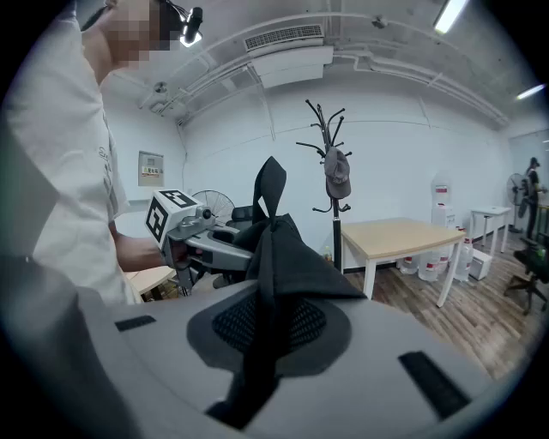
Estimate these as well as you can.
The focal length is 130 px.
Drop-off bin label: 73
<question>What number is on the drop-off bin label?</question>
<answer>It's 73.</answer>
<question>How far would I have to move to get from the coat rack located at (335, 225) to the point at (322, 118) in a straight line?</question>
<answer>Roughly 0.69 metres</answer>
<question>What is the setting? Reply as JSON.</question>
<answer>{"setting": "indoor room with white walls"}</answer>
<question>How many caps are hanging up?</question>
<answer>There is one cap hanging up.</answer>
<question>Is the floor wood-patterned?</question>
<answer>Yes, it is.</answer>
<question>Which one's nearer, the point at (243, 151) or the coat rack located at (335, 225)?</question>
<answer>The coat rack located at (335, 225)</answer>
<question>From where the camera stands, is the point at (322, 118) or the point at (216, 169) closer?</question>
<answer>The point at (322, 118)</answer>
